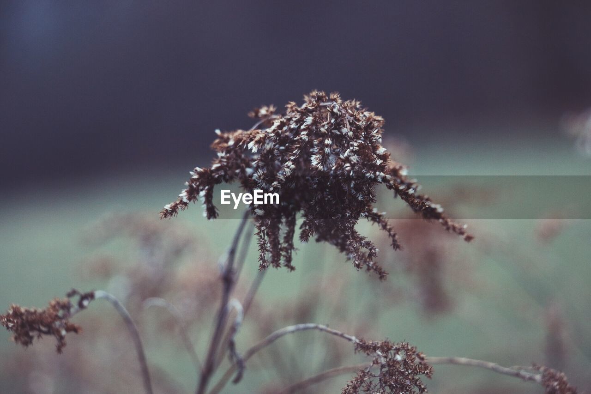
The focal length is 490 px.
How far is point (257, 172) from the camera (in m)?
0.154
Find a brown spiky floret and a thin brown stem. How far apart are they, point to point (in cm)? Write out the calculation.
Brown spiky floret: at (312, 178), depth ≈ 15.3 cm
Thin brown stem: at (490, 367), depth ≈ 17.5 cm
Difference across the image ≈ 9.3 cm
Depth difference = 17.5 − 15.3 = 2.2 cm
Straight-line distance = √(difference across the image² + depth difference²) = √(9.3² + 2.2²) = 9.6 cm
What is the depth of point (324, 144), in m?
0.149
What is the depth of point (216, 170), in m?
0.158
